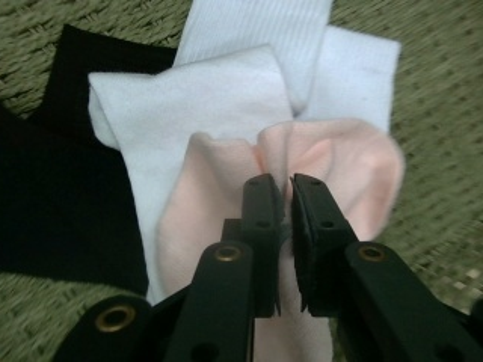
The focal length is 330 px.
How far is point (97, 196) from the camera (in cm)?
14.8
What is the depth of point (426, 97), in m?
0.20
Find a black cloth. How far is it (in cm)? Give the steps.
Location: (8, 187)
Edges: (28, 273), (52, 66)
Span in the image = sqrt((52 - 28)^2 + (273 - 66)^2) = 208 px
Actual span: about 9.8 cm
Distance = focal length * actual span / span in the image = 330 * 9.8 / 208 = 15.5 cm
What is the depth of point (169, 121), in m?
0.15
